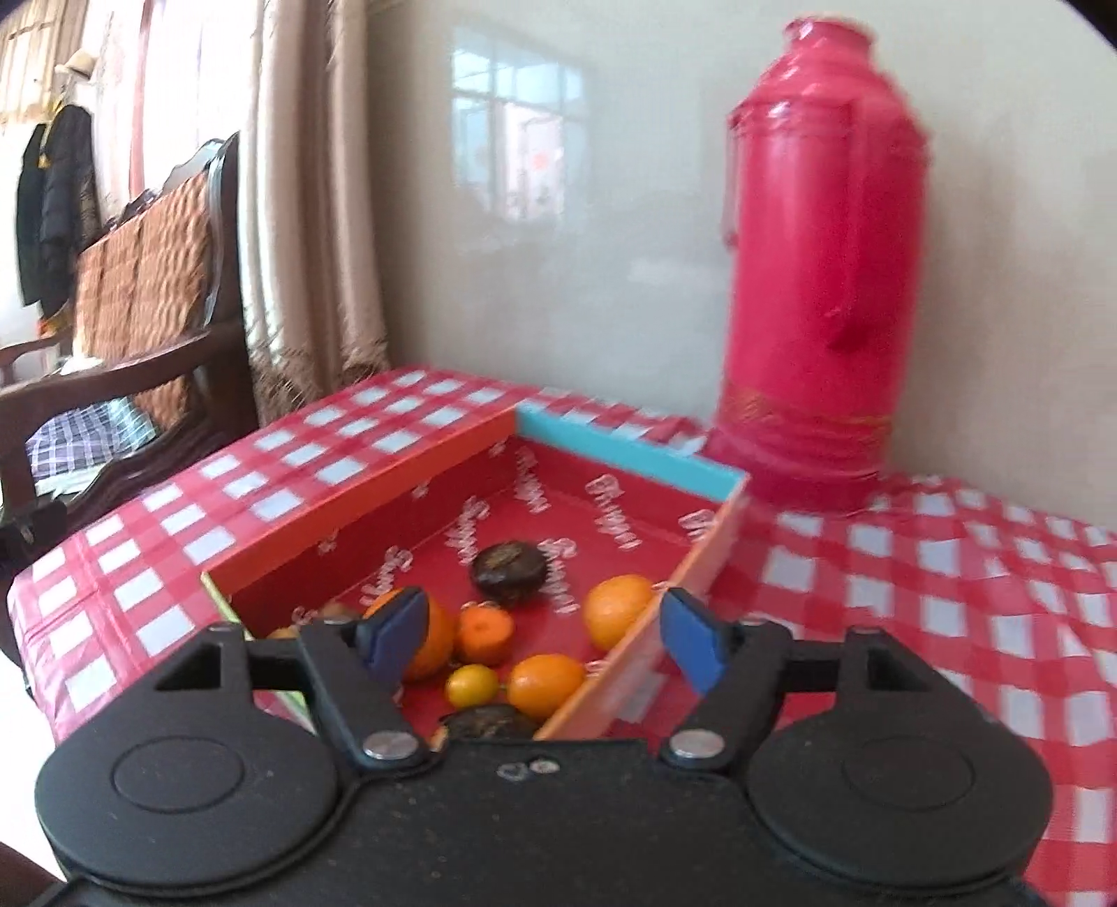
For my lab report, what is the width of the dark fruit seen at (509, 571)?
About 4.1cm.

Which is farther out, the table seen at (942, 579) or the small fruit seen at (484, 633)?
The table.

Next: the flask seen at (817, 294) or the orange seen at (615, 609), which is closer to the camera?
The orange.

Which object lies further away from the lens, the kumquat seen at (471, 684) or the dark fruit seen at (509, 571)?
The dark fruit.

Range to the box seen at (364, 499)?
About 27.8cm.

